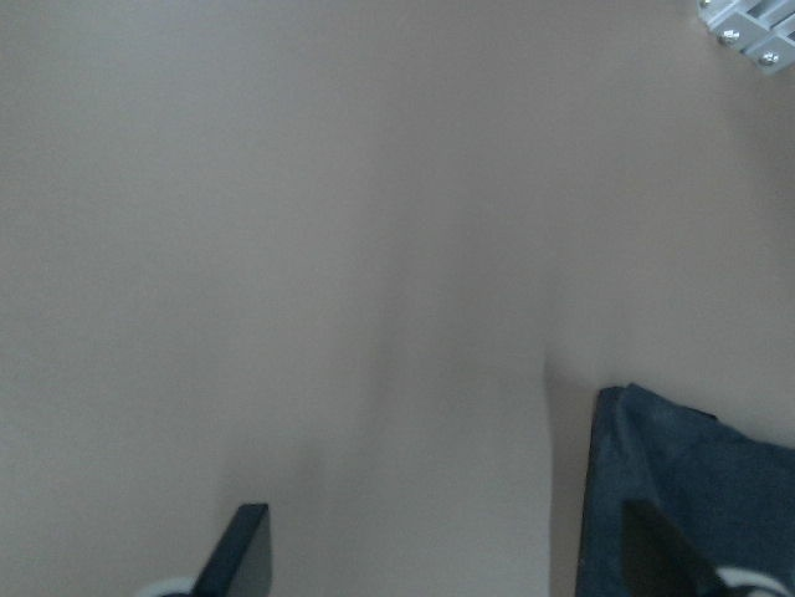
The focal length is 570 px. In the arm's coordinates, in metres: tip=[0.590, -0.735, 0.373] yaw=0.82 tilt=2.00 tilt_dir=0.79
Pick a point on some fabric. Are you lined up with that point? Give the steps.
Fabric: pixel (722, 484)
Going straight down, the gripper lands at: (445, 507)
Gap right in the image ≈ 0.140 m
Gap up in the image ≈ 0.033 m
Image right, in the arm's axes = (cos(yaw), sin(yaw)) = (cos(0.82), sin(0.82)) = (0.682, 0.731)
Image up, in the arm's axes = (-sin(yaw), cos(yaw)) = (-0.731, 0.682)
Move = gap right · image right + gap up · image up = 0.140 · (0.682, 0.731) + 0.033 · (-0.731, 0.682) = (0.071, 0.125) m
Target = tip + move = (0.590, -0.735) + (0.071, 0.125) = (0.661, -0.610) m
Length of the move = √(0.071² + 0.125²) = 0.144 m
Lined up (within 0.02 m)? 0.144 ≥ 0.02, so no
